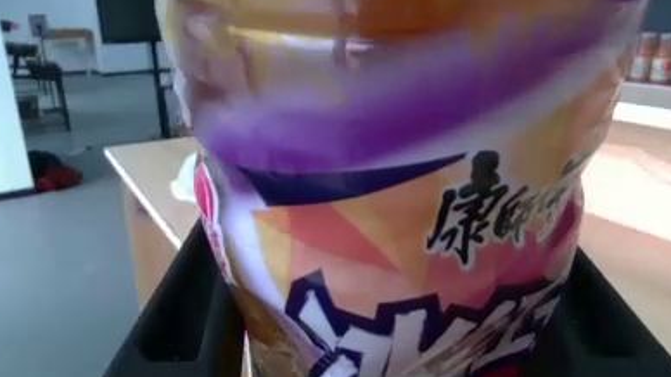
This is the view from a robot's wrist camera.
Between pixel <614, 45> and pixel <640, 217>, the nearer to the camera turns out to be pixel <614, 45>.
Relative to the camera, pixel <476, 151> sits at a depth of 2.5 inches.
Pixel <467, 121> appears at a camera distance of 2.4 inches.
